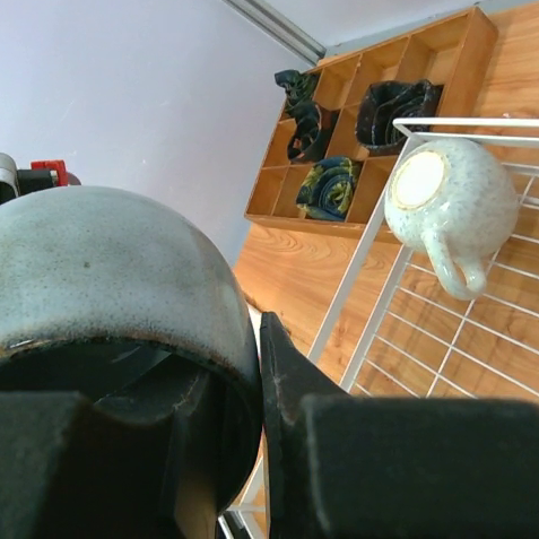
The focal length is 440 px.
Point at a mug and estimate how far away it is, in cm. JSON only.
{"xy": [451, 199], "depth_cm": 32.0}
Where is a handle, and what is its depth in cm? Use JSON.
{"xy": [433, 238], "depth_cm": 33.0}
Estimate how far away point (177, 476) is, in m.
0.060
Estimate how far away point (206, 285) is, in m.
0.106
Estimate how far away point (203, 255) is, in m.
0.114
